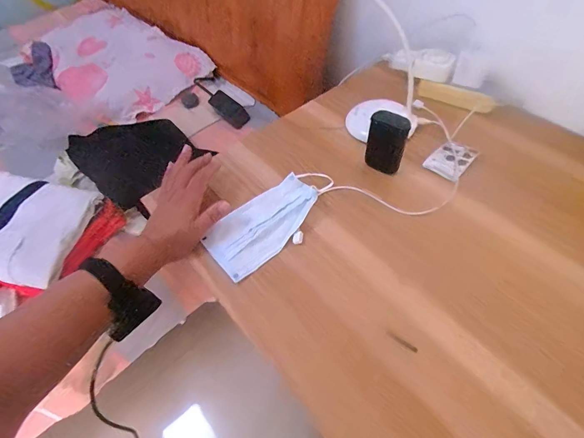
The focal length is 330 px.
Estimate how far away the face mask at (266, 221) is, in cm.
46.6
